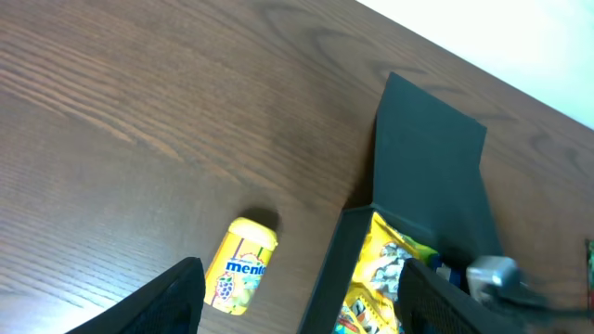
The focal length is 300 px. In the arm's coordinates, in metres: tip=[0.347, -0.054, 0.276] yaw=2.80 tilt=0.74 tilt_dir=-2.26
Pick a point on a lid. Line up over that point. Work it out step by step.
Lid: pixel (252, 231)
Spot straight below the gripper: (230, 248)
Gap right in the image ≈ 0.022 m
Gap up in the image ≈ 0.018 m
Image right, in the arm's axes = (cos(yaw), sin(yaw)) = (cos(2.80), sin(2.80)) = (-0.942, 0.335)
Image up, in the arm's axes = (-sin(yaw), cos(yaw)) = (-0.335, -0.942)
Move = gap right × image right + gap up × image up = 0.022 × (-0.942, 0.335) + 0.018 × (-0.335, -0.942) = (-0.027, -0.010) m
Goal = tip + move = (0.347, -0.054) + (-0.027, -0.010) = (0.320, -0.064) m
Length of the move = √((-0.027)² + (-0.010)²) = 0.029 m
Lined up before moving (within 0.02 m)? 0.029 ≥ 0.02, so no
